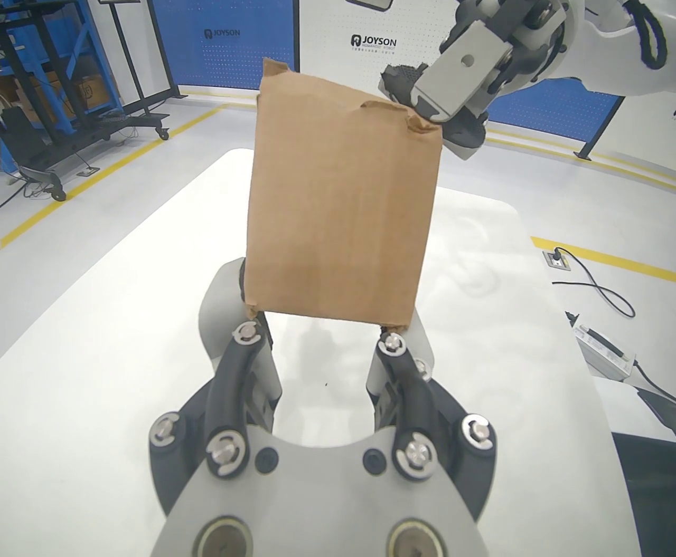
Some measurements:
Query: Does the camera see the spot at pixel (155, 39) from a shorter distance than the spot at pixel (391, 208)?
Result: No
Query: Can you see whether the spot at pixel (135, 180) or the spot at pixel (499, 317) is farther from the camera?
Result: The spot at pixel (135, 180)
Query: How far back from the lens is the spot at pixel (463, 422) (cm)? No need to be exact. Say it as you would aloud.
Result: Seven centimetres
Query: I'm trying to figure out if the spot at pixel (390, 273) or the spot at pixel (174, 459) is closer to the camera. Which?
Result: The spot at pixel (174, 459)
